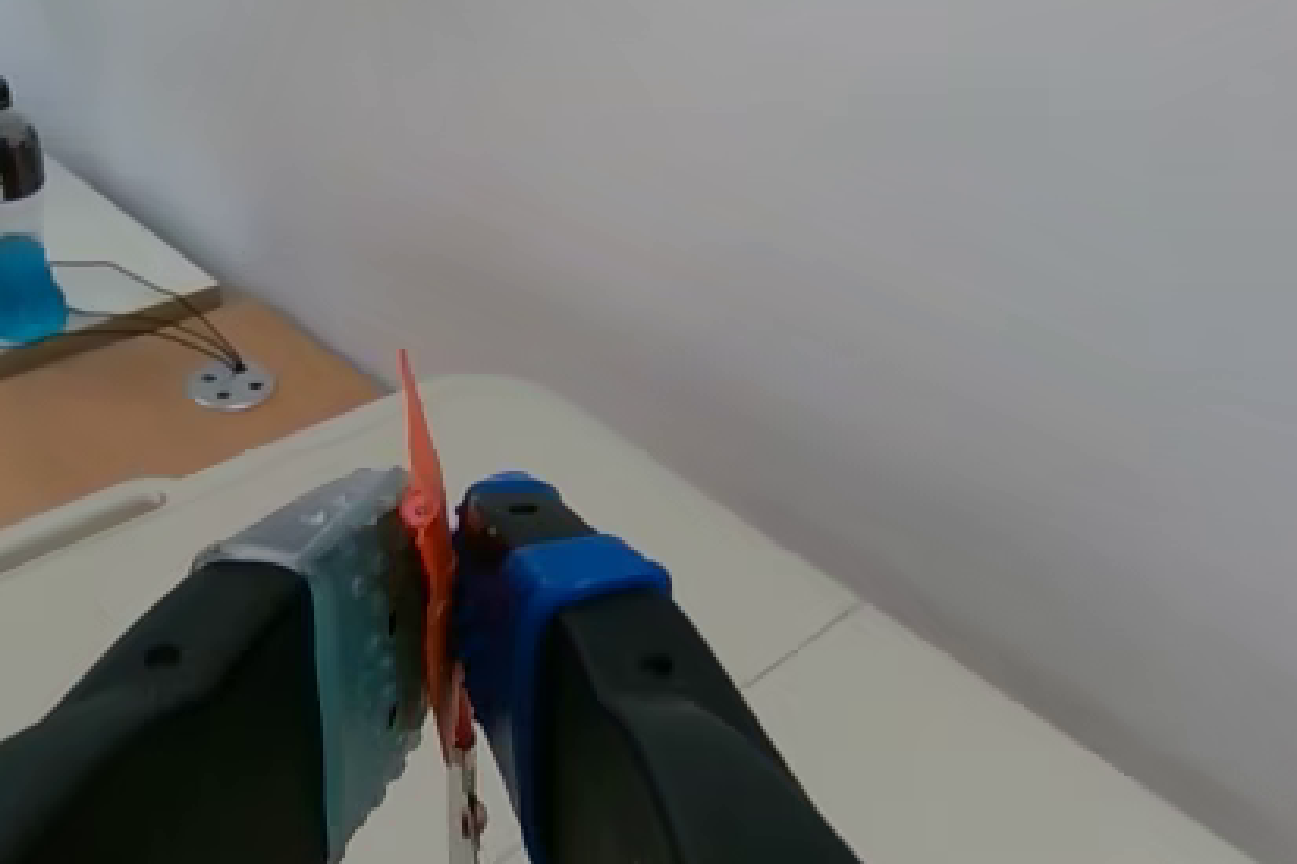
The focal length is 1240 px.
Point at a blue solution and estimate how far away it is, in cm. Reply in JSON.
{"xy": [20, 303], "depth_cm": 105.7}
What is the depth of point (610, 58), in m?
0.754
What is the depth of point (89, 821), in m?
0.073
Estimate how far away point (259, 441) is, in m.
1.004
